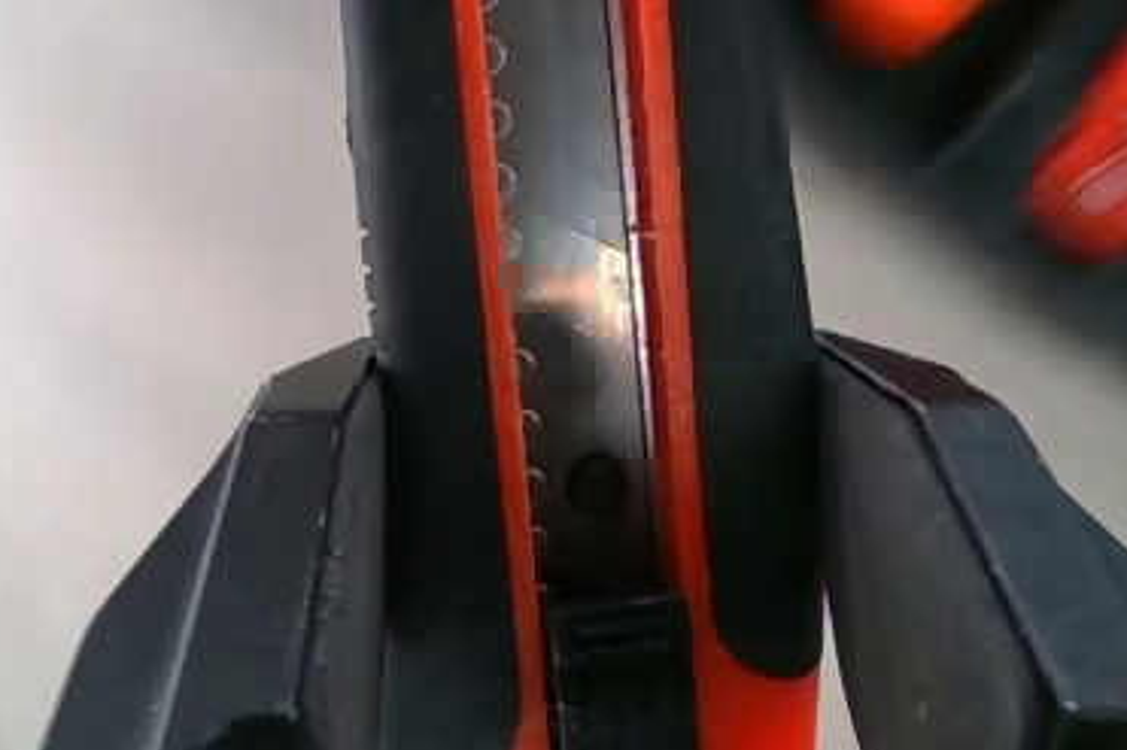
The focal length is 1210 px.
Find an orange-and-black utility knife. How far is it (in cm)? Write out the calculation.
Position in the image: (569, 132)
Edges: (370, 294), (802, 279)
Size in pixels = √((802 − 370)² + (294 − 279)²) = 432 px
Actual size ≈ 3.4 cm
Depth = focal length × actual size ÷ size in pixels = 1210 × 3.4 ÷ 432 = 9.5 cm
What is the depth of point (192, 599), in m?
0.067
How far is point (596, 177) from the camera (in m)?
0.097
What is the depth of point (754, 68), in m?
0.097
